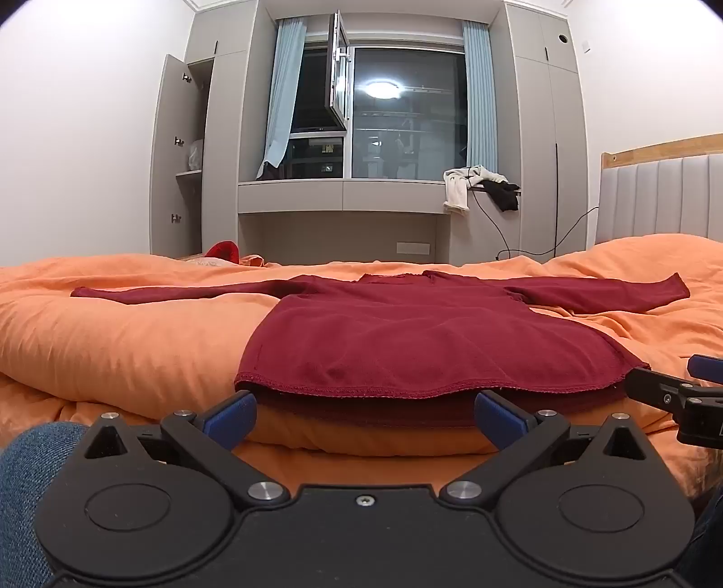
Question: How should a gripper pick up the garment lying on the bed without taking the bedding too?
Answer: Pinch just the fabric of its near hem and lift gently, keeping clear of the cover beneath.

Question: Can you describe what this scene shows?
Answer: A dark red long-sleeved garment lies spread out on a bed with orange bedding, with black gripper parts in the foreground. Behind the bed are grey cabinets on both sides of a window with light blue curtains. Some black and white clothing hangs over the ledge near the window.

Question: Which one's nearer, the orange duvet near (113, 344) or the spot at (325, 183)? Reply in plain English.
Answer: The orange duvet near (113, 344), it seems.

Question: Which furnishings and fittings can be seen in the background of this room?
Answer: Cabinets, a window, curtains and a headboard.

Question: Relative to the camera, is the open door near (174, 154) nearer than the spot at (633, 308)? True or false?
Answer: false

